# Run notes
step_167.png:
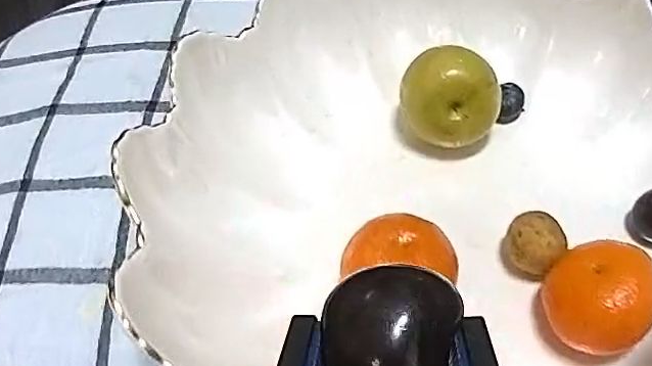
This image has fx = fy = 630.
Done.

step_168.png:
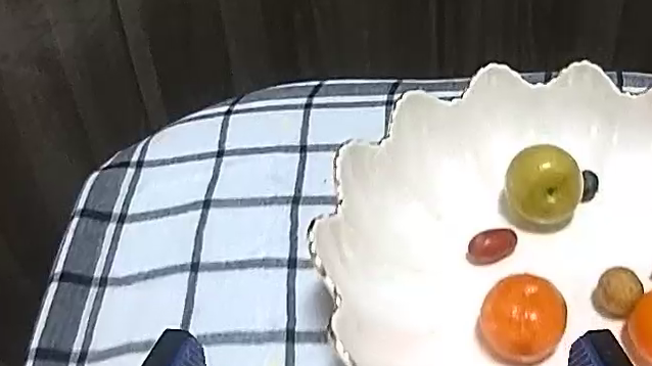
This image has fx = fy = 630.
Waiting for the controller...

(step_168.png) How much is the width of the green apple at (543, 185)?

About 49mm

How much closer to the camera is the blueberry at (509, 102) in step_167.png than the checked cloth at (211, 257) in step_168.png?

60mm

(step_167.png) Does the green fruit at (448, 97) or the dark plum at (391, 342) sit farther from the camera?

The green fruit

